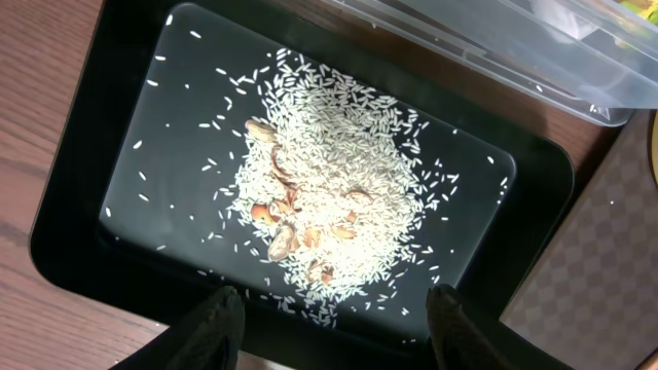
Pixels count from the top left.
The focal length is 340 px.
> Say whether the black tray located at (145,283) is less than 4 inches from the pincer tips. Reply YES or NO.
NO
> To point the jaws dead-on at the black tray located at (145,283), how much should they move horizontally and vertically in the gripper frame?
left: 4.7 inches and down: 3.1 inches
